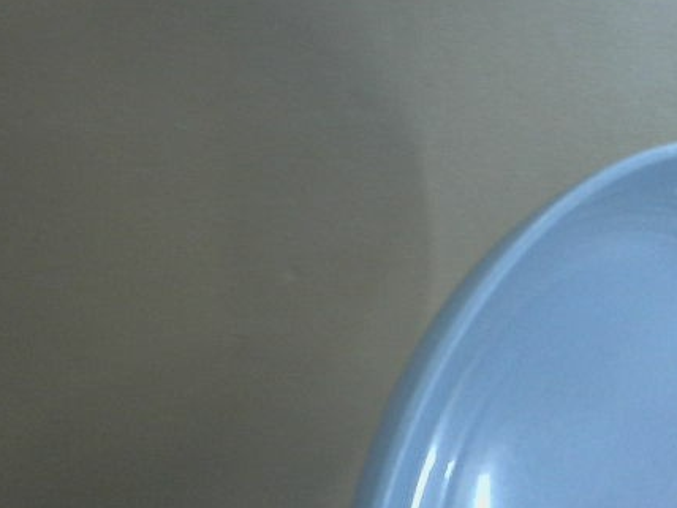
**Question:** Please determine how far apart pixel (394,303) and pixel (521,40) are. In cm, please. Just the number.
**Answer:** 12.3

**Question:** what depth is pixel (165,485) at
In cm, please. Just the number.
**Answer:** 25.2

**Question:** Give me the range from the camera to pixel (383,133). In cm, please. Just the number.
**Answer:** 28.1

**Question:** the camera and pixel (521,40) more than 70 cm apart? Reply YES or NO.
**Answer:** NO

